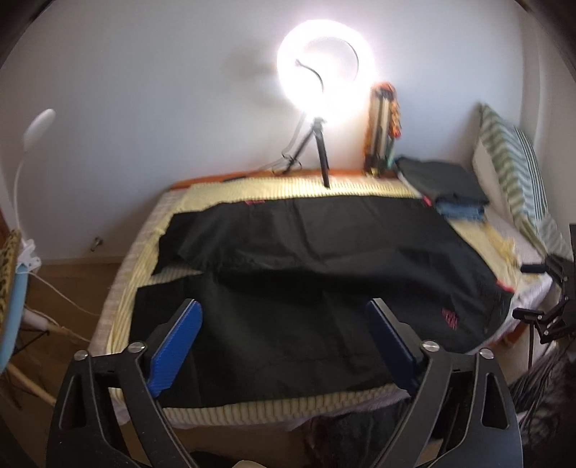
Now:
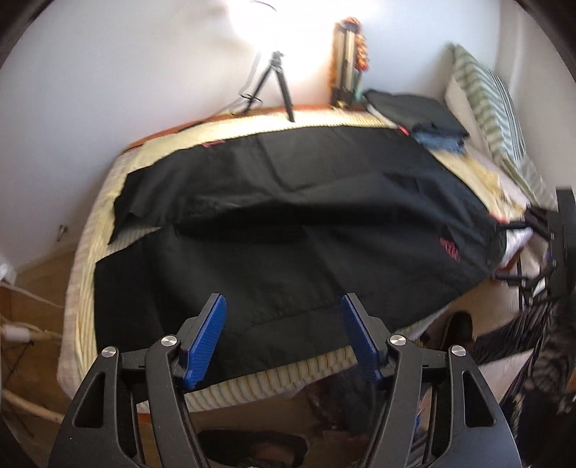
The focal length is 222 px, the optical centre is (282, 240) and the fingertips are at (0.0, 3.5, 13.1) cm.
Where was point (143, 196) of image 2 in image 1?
[190, 241]
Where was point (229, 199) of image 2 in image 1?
[264, 259]
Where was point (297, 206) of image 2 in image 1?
[320, 275]
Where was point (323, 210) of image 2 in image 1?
[341, 280]
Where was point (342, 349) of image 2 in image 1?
[337, 393]
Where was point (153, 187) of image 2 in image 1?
[199, 235]
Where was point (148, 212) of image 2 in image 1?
[192, 256]
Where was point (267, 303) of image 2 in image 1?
[283, 350]
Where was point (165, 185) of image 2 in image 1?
[209, 235]
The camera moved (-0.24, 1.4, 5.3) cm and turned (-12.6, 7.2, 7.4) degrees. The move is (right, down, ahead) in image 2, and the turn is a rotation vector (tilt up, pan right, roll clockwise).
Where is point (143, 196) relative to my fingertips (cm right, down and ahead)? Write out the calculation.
Match in image 1: (190, 241)
Lens distortion: too large to triangulate
Depth by eye ≈ 26.2 cm
Right of the camera ≈ -19.6 cm
Down from the camera ≈ -6.2 cm
From the fingertips = (right, down, depth) − fingertips = (-19.6, -6.2, 26.2) − (0.0, 3.5, 13.1) = (-19.6, -9.7, 13.1) cm
If I closed now, would that point be between the fingertips? no
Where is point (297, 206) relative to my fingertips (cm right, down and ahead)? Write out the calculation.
Match in image 1: (320, 275)
Lens distortion: small
Corrected for the turn = (320, 275) rotated by (12.6, -7.2, -7.4) degrees = (292, 223)
Shift in y = 223 − 206 = 17 px
Pixels from centre = 223 − 240 = -17 px
Depth = (focal length × move down − pixels from centre × move ahead) / shift = (222 × 1.4 − (-17) × 5.3) / 17 = (310.8 − (-90.1)) / 17 = 400.9 / 17 = 23.6 cm
Right of the camera = (x − centre x) × depth / focal length = (297 − 282) × 23.6 / 222 = 1.6 cm
Down from the camera = (y − centre y) × depth / focal length = (206 − 240) × 23.6 / 222 = -3.6 cm
From the fingertips = (right, down, depth) − fingertips = (1.6, -3.6, 23.6) − (0.0, 3.5, 13.1) = (1.6, -7.1, 10.5) cm
If I closed now, would that point be between the fingertips? no
